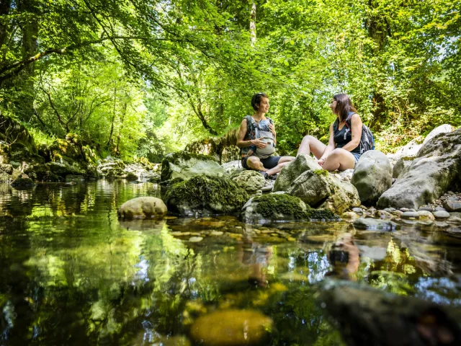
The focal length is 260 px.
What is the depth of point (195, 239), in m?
2.363
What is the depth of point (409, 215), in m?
3.078
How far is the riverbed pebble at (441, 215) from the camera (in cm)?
298.2
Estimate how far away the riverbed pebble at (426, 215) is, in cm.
302.0
